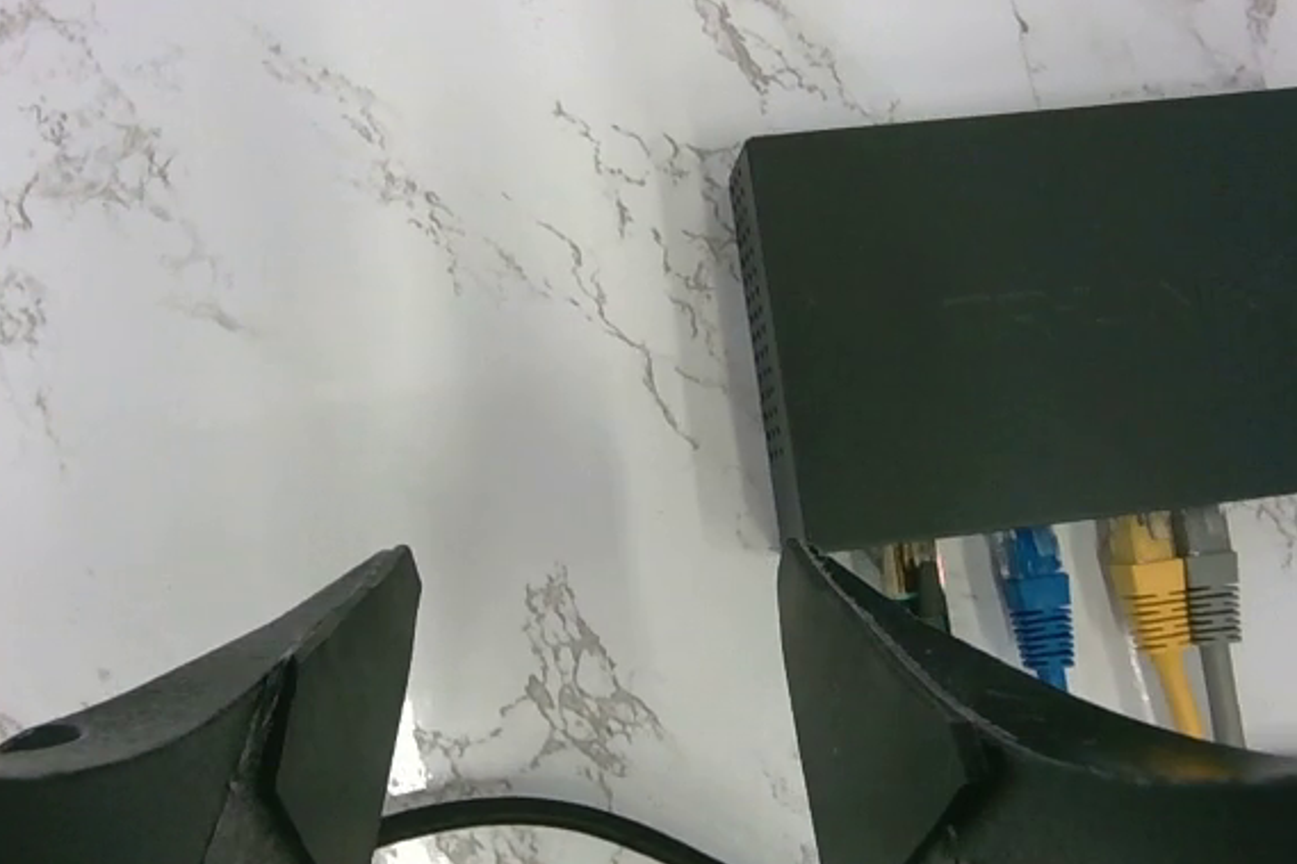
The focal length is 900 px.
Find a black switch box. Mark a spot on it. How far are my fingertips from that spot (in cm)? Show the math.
Where the fingertips would meet: pixel (593, 571), depth ~ 14.9 cm
Black switch box: pixel (1042, 318), depth ~ 20.9 cm
Forward = object depth - fingertip depth = 20.9 - 14.9 = 6.0 cm
Right of the fingertips ~ 10.5 cm
Down from the fingertips ~ -5.2 cm
Straight-line distance = sqrt(forward**2 + right**2 + down**2) = sqrt(6.0**2 + 10.5**2 + (-5.2)**2) = 13.2 cm
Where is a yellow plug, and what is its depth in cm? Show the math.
Position in the image: (1145, 564)
Opposite edges: (1132, 632), (1188, 621)
Size in pixels = sqrt((1188 - 1132)**2 + (632 - 621)**2) = 57 px
Physical size ~ 1.3 cm
Depth = focal length * physical size / size in pixels = 900 * 1.3 / 57 = 20.5 cm
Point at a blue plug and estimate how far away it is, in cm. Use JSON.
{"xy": [1029, 559], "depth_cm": 21.5}
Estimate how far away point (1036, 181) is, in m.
0.213
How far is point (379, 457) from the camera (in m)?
0.225
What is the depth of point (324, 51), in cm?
23.6
